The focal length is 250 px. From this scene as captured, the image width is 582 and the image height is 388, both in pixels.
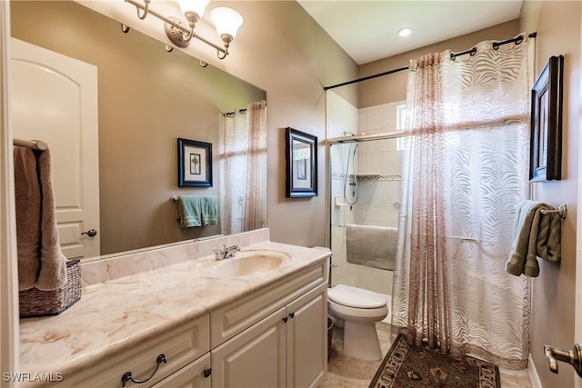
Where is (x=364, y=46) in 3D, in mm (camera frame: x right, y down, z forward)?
(835, -1681, 2846)

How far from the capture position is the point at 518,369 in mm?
1787

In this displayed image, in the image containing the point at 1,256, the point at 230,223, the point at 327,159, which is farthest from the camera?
the point at 327,159

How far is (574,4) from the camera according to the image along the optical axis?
971mm

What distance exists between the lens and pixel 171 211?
4.38ft

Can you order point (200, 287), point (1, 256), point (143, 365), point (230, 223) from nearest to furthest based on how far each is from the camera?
point (1, 256) → point (143, 365) → point (200, 287) → point (230, 223)

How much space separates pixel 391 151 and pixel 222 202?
79.9 inches

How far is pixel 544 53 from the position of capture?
1469mm

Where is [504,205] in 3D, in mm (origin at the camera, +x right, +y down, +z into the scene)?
(1560, 86, 1824)

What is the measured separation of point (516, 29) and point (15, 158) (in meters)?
3.66

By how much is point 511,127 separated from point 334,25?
180 centimetres

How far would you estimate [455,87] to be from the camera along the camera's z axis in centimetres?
198

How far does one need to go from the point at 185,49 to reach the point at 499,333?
9.39ft

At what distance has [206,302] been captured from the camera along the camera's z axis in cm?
88

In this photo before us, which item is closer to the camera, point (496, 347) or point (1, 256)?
point (1, 256)

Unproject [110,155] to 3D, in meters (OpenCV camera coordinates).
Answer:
(-0.80, -0.17, 1.10)

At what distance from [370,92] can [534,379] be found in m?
3.01

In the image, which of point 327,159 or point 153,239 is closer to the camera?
point 153,239

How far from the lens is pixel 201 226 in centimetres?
148

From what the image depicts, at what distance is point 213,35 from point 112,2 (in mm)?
536

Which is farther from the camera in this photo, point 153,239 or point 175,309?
point 153,239

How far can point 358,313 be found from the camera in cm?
187

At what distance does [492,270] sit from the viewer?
1.87 meters
